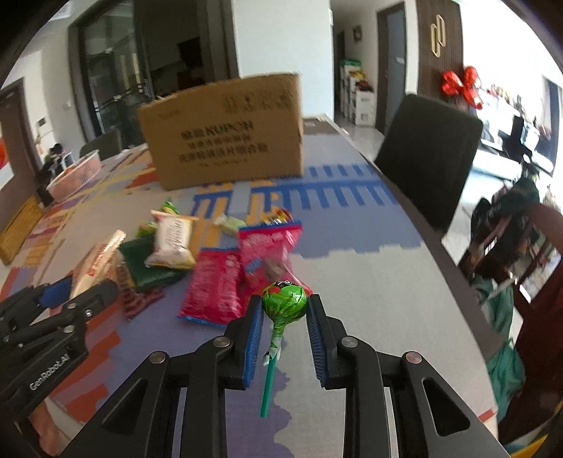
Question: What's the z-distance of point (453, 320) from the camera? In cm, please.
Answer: roughly 13.6 centimetres

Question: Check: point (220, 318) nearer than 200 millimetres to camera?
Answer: yep

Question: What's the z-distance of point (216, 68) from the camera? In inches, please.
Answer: roughly 45.3 inches

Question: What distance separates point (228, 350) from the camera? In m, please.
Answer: roughly 0.072 metres

